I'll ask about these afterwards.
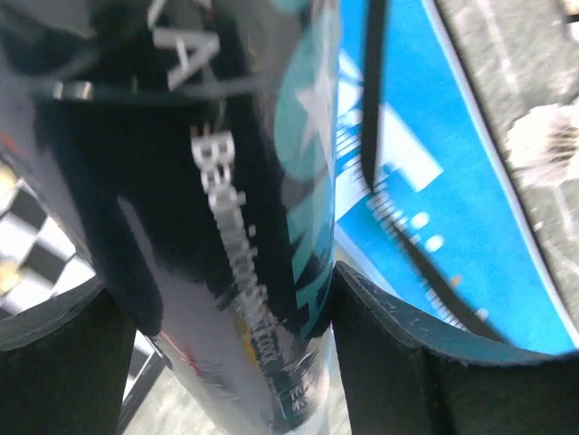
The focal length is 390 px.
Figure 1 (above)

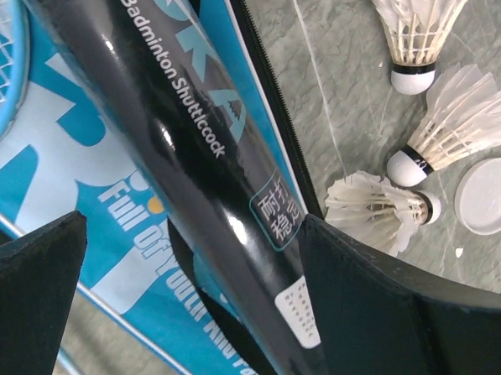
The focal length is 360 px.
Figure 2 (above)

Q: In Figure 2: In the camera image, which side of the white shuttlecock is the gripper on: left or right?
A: left
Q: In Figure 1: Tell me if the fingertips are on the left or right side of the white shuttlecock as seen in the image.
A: left
